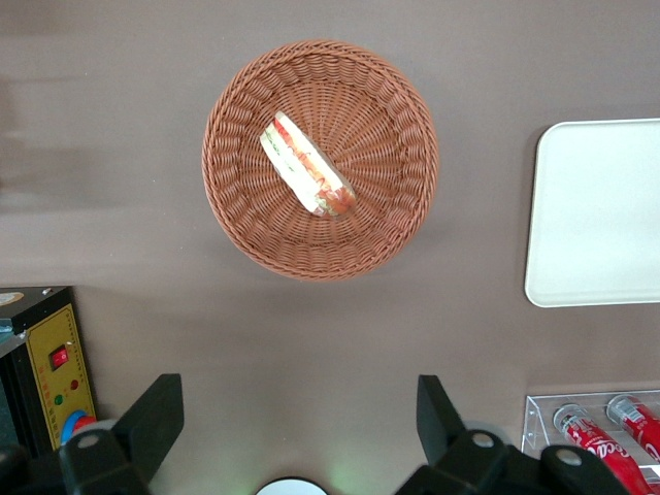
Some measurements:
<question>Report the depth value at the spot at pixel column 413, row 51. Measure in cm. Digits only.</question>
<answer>51.2</answer>
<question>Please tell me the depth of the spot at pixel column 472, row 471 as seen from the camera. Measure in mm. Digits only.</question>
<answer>91</answer>
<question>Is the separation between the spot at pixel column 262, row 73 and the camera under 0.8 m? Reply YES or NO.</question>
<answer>YES</answer>
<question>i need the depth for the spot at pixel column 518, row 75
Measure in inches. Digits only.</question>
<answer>20.5</answer>
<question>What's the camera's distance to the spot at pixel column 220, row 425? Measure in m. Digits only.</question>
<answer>0.657</answer>
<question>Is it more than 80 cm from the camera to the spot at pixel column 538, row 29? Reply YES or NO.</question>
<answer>NO</answer>
